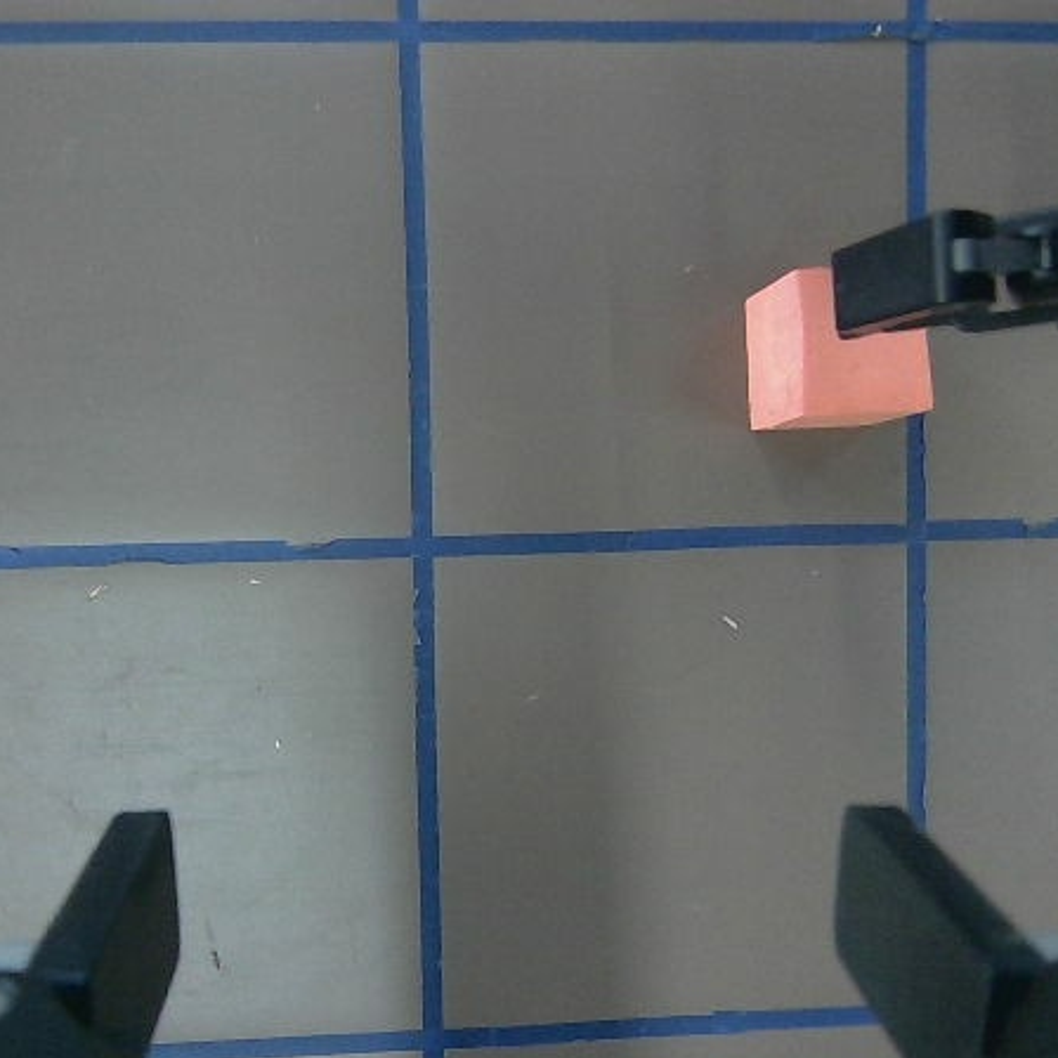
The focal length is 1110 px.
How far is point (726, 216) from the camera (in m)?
0.523
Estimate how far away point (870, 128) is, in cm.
52.4
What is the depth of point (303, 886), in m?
0.526
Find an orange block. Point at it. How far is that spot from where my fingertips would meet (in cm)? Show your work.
Where the fingertips would meet: pixel (504, 831), depth ~ 15.9 cm
Orange block: pixel (813, 379), depth ~ 46.6 cm
Forward = object depth - fingertip depth = 46.6 - 15.9 = 30.7 cm
Right of the fingertips ~ 15.2 cm
Down from the fingertips ~ -11.7 cm
Straight-line distance = sqrt(forward**2 + right**2 + down**2) = sqrt(30.7**2 + 15.2**2 + (-11.7)**2) = 36.2 cm
